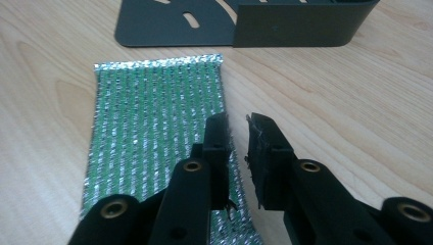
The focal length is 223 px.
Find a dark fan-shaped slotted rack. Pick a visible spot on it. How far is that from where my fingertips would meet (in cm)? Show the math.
Where the fingertips would meet: pixel (233, 135), depth ≈ 11.2 cm
Dark fan-shaped slotted rack: pixel (240, 24), depth ≈ 17.2 cm
Forward = object depth - fingertip depth = 17.2 - 11.2 = 6.0 cm
Right of the fingertips ≈ 1.0 cm
Down from the fingertips ≈ -8.3 cm
Straight-line distance = √(forward² + right² + down²) = √(6.0² + 1.0² + (-8.3)²) = 10.3 cm
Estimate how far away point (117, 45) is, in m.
0.19
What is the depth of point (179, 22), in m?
0.20
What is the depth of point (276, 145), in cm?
7.6
